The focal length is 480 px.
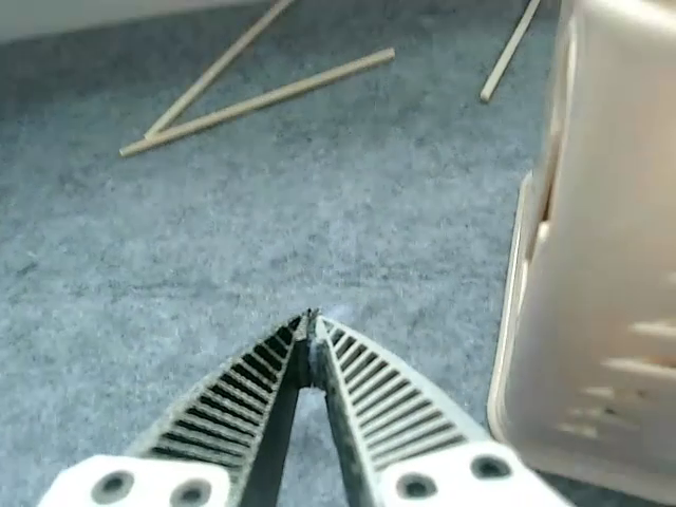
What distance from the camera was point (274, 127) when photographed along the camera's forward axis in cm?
27.5

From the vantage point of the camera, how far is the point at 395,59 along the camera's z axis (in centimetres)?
29.4

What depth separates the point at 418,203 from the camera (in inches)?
9.16

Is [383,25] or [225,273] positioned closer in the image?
[225,273]

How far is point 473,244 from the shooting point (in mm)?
215

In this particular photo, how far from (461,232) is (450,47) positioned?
0.445 feet

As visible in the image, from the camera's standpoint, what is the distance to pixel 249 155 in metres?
0.27

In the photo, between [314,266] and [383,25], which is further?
[383,25]

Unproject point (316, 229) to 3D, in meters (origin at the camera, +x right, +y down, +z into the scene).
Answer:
(-0.006, -0.009, 0.230)

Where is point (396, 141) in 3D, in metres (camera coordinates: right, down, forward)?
(0.036, -0.057, 0.257)

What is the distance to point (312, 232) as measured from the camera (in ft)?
0.75

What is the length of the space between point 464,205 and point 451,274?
0.04 meters

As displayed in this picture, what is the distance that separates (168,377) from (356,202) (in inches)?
4.60

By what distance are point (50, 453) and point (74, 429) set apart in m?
0.01

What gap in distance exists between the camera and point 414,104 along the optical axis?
0.27 metres

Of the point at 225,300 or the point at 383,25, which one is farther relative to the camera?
the point at 383,25

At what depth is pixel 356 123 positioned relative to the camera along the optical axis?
0.882ft
